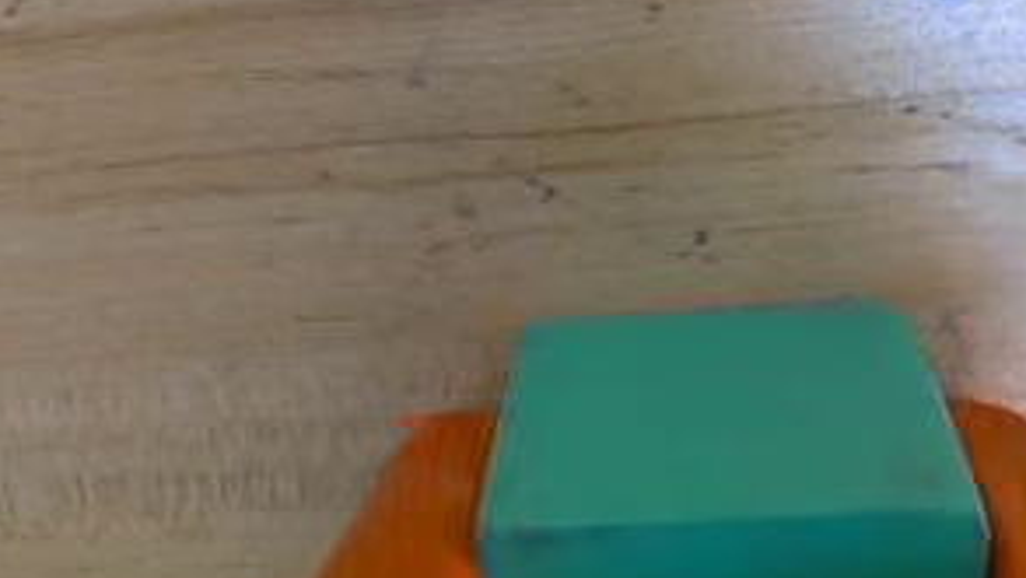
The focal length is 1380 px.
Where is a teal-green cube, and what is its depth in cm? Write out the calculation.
Location: (733, 527)
Edge pixels: (485, 570), (985, 552)
Apparent size = √((985 − 485)² + (570 − 552)²) = 500 px
True size ≈ 3.9 cm
Depth = focal length × true size / apparent size = 1380 × 3.9 / 500 = 10.8 cm
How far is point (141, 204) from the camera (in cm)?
14.1
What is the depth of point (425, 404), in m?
0.149
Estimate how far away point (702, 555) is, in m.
0.107
